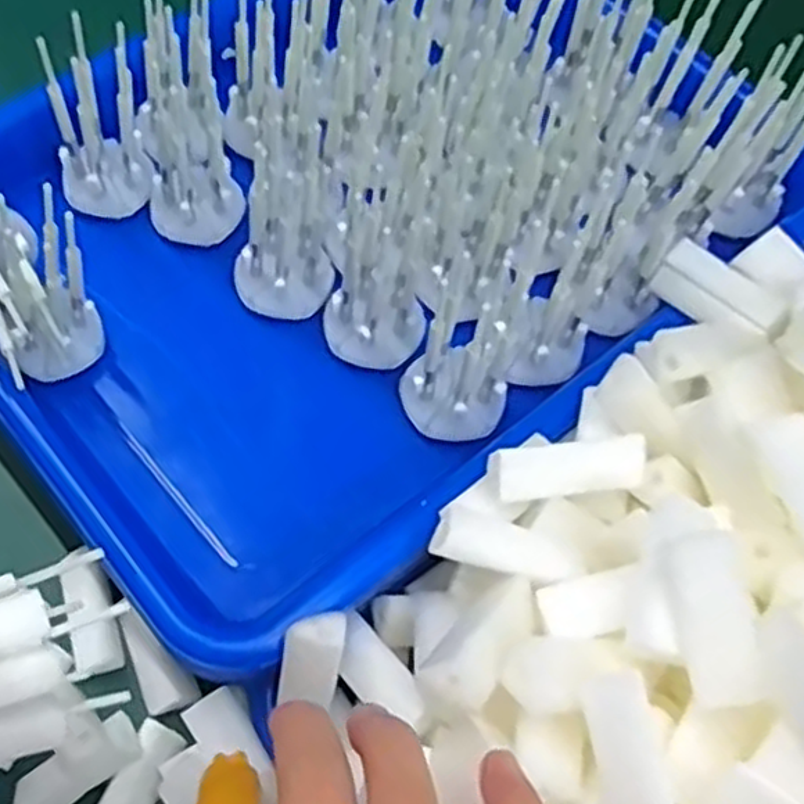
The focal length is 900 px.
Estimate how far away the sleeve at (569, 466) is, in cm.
28.2
